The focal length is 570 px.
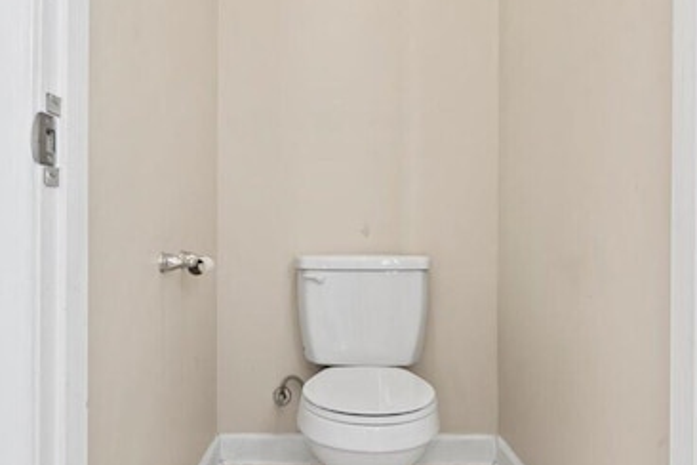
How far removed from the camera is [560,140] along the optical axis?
144cm

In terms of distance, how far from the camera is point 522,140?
1.73m

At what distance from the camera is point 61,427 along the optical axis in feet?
2.15

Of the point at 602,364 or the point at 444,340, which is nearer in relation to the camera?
the point at 602,364

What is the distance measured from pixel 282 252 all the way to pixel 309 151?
36cm

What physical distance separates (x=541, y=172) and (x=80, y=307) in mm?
1245

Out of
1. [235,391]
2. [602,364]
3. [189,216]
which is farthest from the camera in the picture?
[235,391]

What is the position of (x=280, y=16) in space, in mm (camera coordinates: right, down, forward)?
(-235, -741, 1969)

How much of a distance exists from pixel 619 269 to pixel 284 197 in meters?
1.14

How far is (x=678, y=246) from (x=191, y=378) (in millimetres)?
1228

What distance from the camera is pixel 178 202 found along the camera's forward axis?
56.5 inches

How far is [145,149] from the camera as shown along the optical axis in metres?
1.17

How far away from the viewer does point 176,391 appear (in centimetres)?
140

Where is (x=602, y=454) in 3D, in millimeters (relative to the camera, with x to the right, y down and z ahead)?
(521, 457, 1176)

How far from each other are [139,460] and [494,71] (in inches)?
64.0

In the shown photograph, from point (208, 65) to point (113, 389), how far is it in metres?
1.16

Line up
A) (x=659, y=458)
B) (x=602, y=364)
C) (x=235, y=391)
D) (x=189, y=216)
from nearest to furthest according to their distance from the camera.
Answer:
(x=659, y=458), (x=602, y=364), (x=189, y=216), (x=235, y=391)

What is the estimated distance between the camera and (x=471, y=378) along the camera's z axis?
1968mm

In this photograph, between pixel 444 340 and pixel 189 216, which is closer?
pixel 189 216

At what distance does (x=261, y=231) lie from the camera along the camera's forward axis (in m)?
1.96

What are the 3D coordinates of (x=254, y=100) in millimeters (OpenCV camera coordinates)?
(-328, -456, 1971)

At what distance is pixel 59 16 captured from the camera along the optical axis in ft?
2.16

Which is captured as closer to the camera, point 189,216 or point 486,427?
point 189,216
